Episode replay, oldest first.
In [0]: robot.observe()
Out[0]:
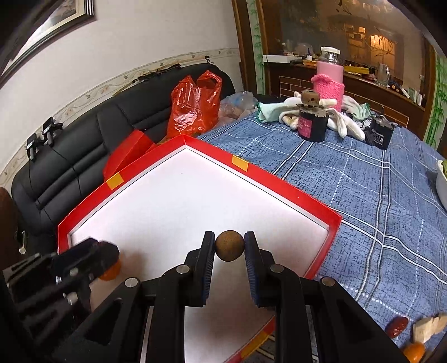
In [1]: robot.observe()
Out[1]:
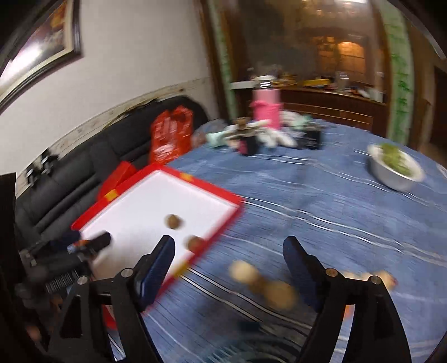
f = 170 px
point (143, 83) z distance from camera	113.4 cm
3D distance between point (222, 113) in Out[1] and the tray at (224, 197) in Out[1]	160.1 cm
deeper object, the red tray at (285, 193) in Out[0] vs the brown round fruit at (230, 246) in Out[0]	the red tray
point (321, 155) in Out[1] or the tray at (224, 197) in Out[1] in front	the tray at (224, 197) in Out[1]
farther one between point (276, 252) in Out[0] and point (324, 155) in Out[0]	point (324, 155) in Out[0]
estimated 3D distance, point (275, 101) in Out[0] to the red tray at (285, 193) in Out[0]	105.3 cm
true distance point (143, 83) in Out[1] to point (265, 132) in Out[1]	134.5 cm
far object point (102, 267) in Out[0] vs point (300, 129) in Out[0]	point (300, 129) in Out[0]
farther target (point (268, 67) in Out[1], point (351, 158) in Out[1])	point (268, 67) in Out[1]
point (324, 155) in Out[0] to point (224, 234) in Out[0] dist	22.7 cm
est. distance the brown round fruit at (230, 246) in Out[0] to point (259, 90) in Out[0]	168.5 cm
